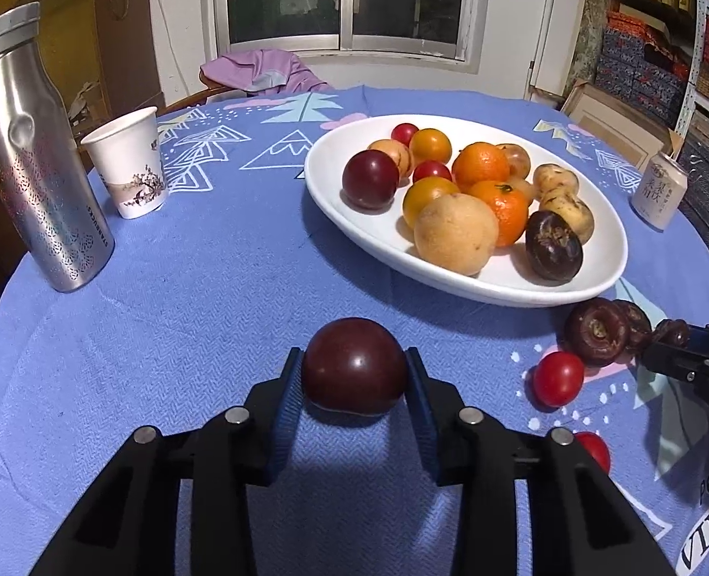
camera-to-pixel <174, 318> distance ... 15.7 cm
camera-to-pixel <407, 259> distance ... 13.7 cm
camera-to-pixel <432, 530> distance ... 9.4 cm
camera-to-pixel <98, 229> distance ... 17.2 cm
